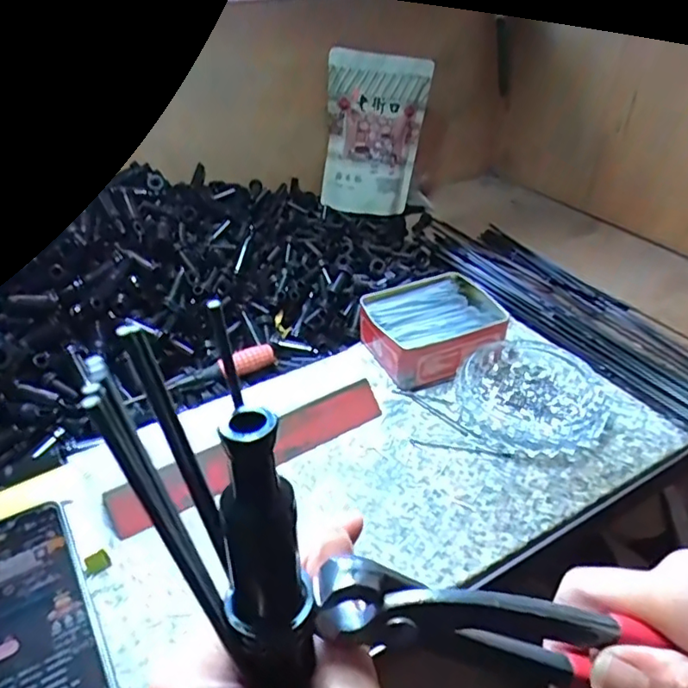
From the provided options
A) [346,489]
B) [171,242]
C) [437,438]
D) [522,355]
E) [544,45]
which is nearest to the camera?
[346,489]

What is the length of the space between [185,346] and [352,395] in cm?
18.6

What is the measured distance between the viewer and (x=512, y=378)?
0.542m

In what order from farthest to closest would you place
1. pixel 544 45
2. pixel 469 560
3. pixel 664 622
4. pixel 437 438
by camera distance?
pixel 544 45 → pixel 437 438 → pixel 469 560 → pixel 664 622

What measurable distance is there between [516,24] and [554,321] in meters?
0.486

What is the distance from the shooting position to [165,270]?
63.6 centimetres

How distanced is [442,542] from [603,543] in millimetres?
915

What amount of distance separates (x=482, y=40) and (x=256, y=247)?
48.5 cm

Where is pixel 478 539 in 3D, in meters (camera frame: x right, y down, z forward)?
(0.097, 0.140, 0.418)

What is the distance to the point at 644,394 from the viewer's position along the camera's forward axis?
55.0 cm

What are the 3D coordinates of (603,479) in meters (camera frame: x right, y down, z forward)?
(0.204, 0.107, 0.460)

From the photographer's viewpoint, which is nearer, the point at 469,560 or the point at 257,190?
the point at 469,560

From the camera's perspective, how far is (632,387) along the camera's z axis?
1.835 ft

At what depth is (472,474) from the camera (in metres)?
0.466

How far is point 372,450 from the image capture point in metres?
0.487

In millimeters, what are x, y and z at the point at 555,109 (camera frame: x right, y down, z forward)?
(289, -321, 798)

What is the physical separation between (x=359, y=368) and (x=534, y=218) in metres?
0.584

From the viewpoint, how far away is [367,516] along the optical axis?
0.437 meters

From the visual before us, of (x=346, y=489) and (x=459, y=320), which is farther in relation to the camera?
(x=459, y=320)

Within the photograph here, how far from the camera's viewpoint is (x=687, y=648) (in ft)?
0.587

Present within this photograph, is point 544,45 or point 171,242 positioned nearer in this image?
point 171,242

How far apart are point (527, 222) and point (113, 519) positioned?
843 mm

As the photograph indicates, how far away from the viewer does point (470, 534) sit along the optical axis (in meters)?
0.421
